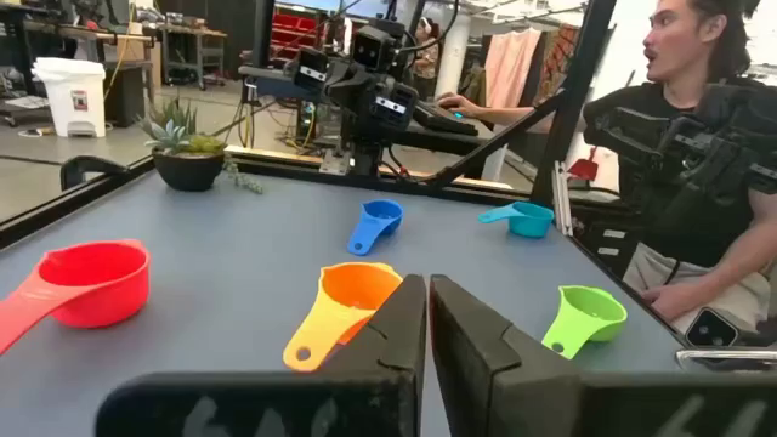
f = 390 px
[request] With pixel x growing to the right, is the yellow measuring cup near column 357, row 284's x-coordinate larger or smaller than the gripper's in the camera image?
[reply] smaller
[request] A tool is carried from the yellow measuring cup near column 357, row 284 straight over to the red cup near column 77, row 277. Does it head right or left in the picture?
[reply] left
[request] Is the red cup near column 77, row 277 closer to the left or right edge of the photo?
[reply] left
